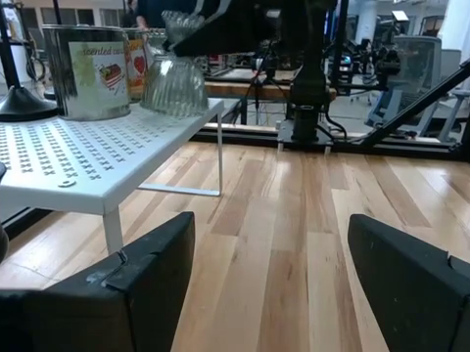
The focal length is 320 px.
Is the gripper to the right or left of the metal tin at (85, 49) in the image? right
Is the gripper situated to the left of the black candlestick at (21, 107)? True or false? false
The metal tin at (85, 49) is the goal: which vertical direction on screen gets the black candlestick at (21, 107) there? up
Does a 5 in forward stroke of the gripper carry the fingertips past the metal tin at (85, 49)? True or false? false
